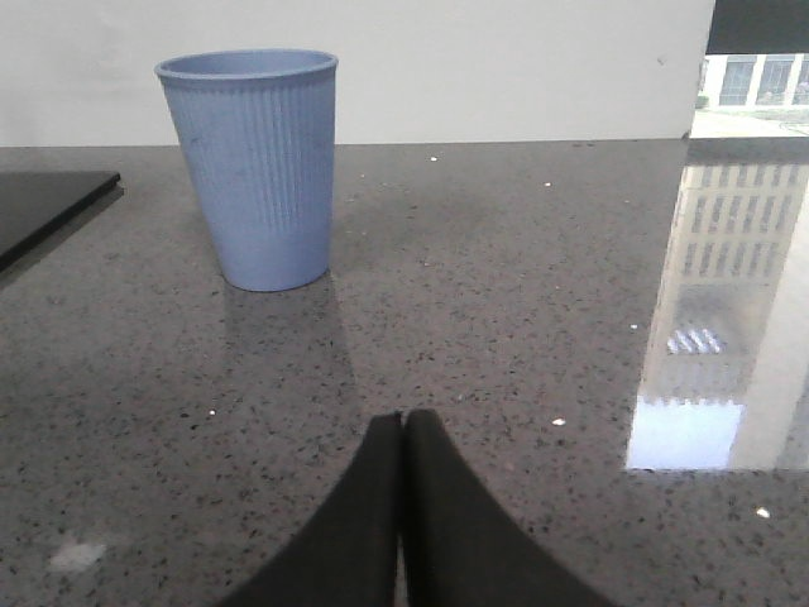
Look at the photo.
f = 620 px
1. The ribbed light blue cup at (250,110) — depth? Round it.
around 10 in
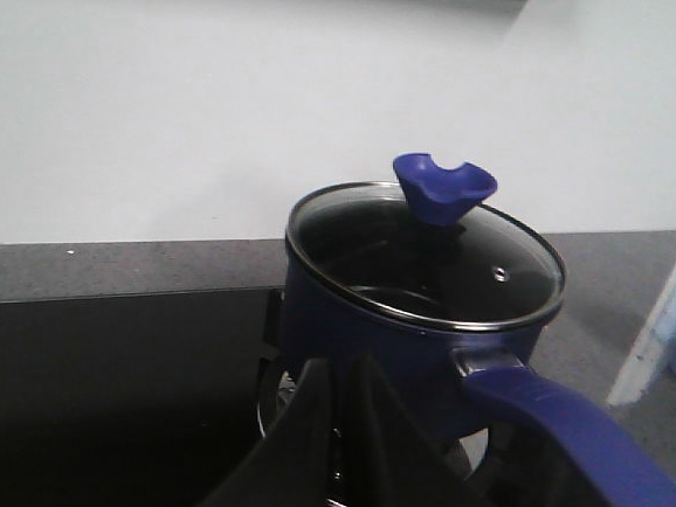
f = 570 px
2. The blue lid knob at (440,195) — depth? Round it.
around 12 in
